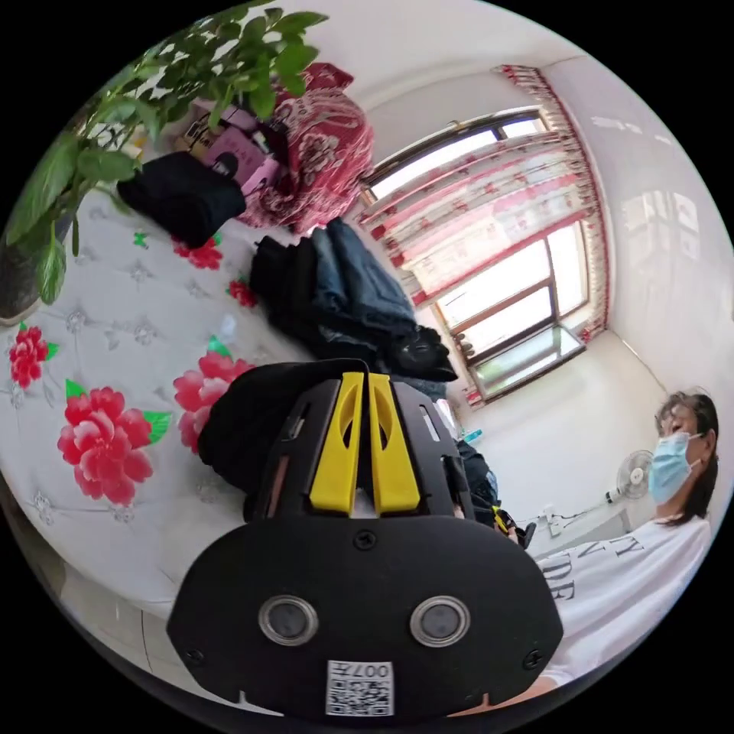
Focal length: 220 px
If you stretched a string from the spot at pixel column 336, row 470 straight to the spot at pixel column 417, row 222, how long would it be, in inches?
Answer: approximately 83 in
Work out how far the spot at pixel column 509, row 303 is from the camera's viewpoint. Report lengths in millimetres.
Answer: approximately 2411 mm
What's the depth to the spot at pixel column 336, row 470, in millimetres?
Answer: approximately 69 mm
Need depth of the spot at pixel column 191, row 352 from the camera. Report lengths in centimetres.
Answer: approximately 30 cm
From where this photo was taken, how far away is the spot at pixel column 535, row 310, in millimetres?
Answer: approximately 2459 mm
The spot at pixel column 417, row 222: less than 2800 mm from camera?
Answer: yes
